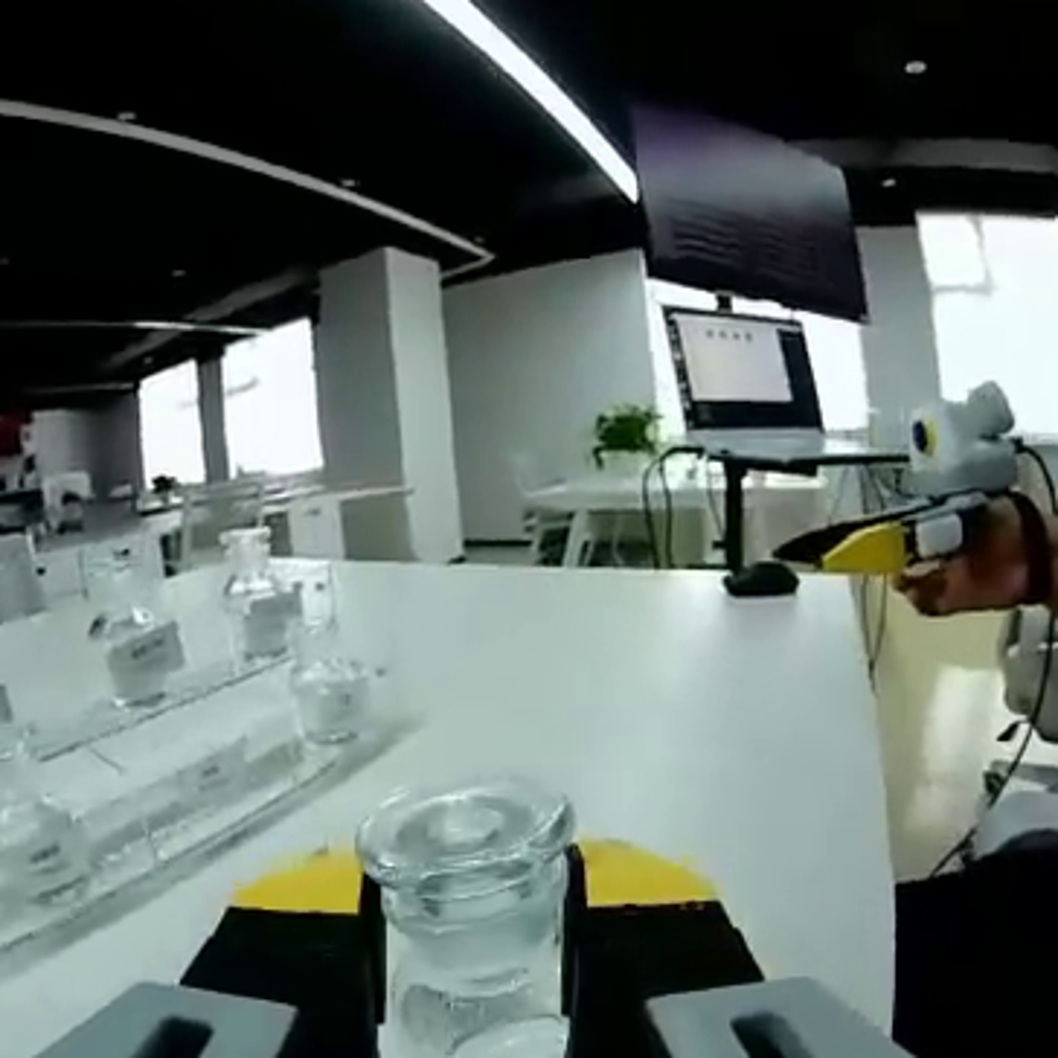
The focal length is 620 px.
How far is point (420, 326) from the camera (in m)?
4.549
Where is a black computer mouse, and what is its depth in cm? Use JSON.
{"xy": [771, 579], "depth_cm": 69.2}
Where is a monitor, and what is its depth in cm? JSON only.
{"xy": [745, 364], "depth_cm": 98.0}
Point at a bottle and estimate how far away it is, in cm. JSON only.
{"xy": [260, 603], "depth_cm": 40.6}
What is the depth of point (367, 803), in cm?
34.4
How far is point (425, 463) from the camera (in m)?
4.602
